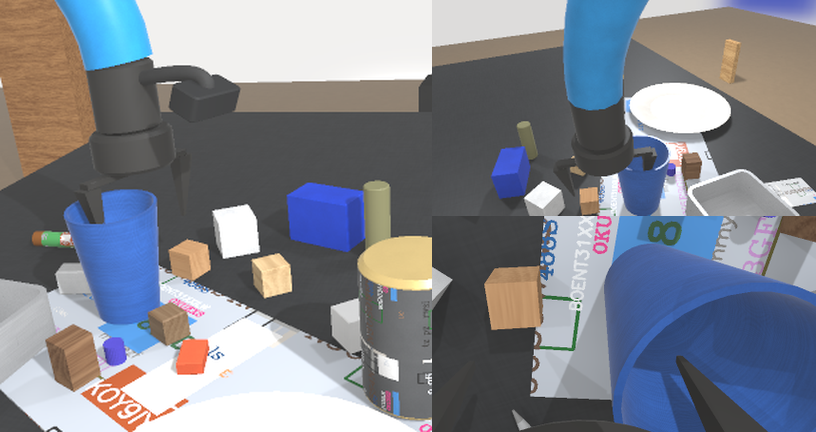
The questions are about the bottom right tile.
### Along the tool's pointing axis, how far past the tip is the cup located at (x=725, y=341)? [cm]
~0.8 cm

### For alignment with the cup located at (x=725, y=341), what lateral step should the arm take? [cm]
right 8.1 cm

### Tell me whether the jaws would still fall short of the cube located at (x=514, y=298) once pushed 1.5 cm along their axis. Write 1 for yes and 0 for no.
1

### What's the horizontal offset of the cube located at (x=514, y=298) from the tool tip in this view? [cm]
left 3.4 cm

